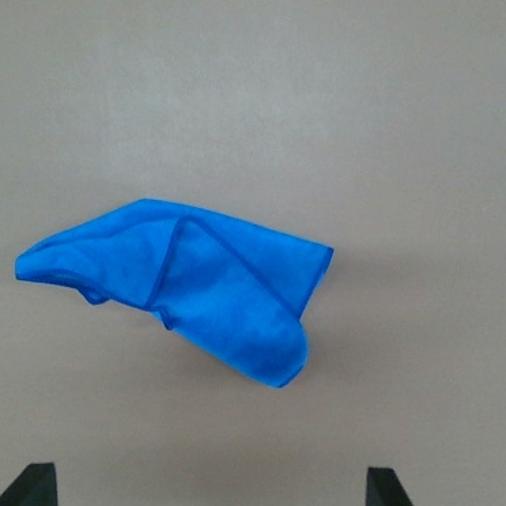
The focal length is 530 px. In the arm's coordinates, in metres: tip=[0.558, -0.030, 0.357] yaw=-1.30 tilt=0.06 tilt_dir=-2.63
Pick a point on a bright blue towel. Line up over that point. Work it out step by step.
Bright blue towel: pixel (230, 283)
Where the gripper would land: (230, 286)
Offset right in the picture ≈ 0.000 m
Offset up in the picture ≈ 0.002 m
Picture right, in the arm's axes = (cos(yaw), sin(yaw)) = (cos(-1.30), sin(-1.30)) = (0.267, -0.964)
Picture up, in the arm's axes = (-sin(yaw), cos(yaw)) = (0.964, 0.267)
Move = offset right × picture right + offset up × picture up = 0.000 × (0.267, -0.964) + 0.002 × (0.964, 0.267) = (0.002, 0.001) m
New position = tip + move = (0.558, -0.030) + (0.002, 0.001) = (0.560, -0.029) m
Length of the move = √(0.002² + 0.001²) = 0.002 m
Lined up to begin with (within 0.02 m)? 0.002 < 0.02, so yes
